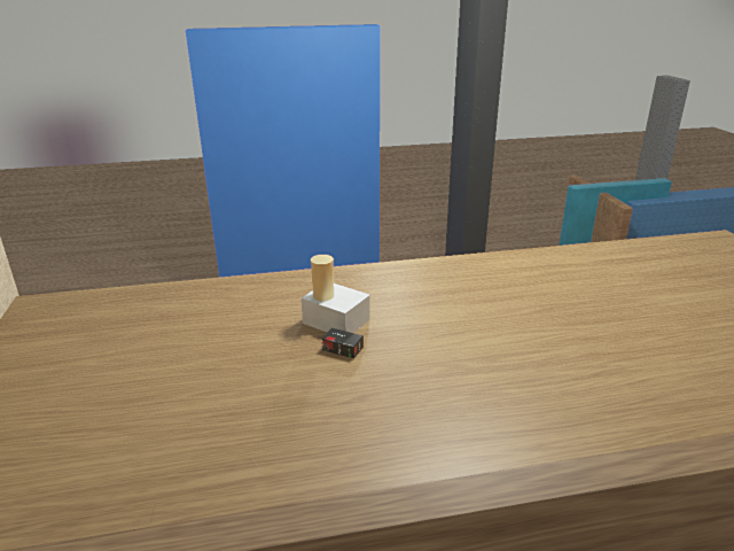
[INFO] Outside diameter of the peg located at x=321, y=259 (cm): 3.3 centimeters
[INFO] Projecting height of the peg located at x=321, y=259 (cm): 6.2 centimeters
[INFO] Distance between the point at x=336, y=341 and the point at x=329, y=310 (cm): 5.8 centimeters
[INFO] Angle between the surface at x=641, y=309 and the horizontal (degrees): 0°
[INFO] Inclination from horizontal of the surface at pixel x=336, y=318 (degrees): 90°
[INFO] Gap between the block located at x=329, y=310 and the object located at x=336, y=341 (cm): 1.0 centimeters
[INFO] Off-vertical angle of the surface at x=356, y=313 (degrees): 1°
